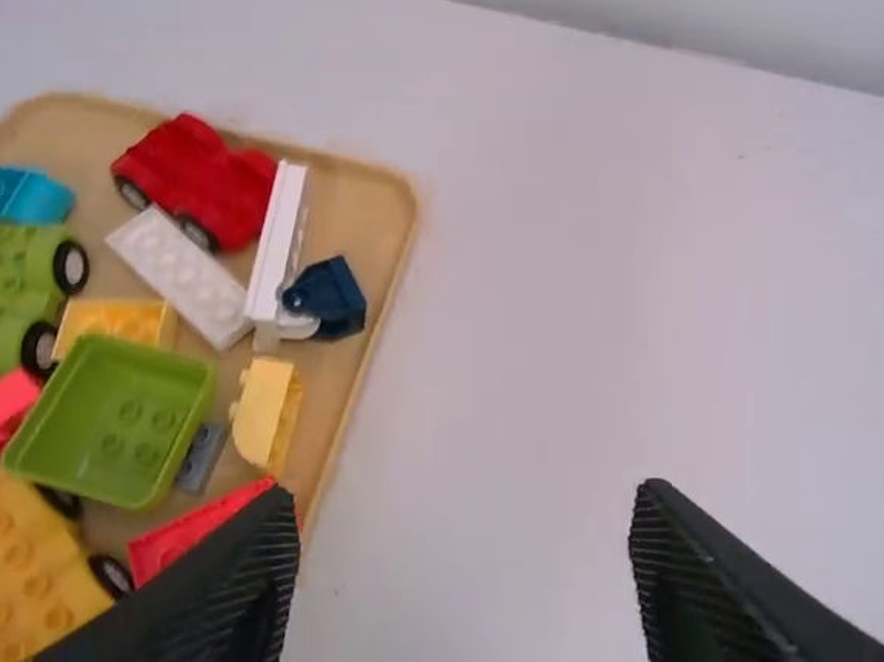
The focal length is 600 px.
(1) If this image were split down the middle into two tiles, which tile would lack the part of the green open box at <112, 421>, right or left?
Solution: right
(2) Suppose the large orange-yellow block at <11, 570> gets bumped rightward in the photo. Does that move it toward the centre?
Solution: yes
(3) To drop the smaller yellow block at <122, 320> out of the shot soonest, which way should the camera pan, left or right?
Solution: right
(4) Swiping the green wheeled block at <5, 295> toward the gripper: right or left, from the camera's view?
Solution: right
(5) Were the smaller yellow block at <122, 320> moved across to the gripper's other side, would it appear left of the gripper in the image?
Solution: no
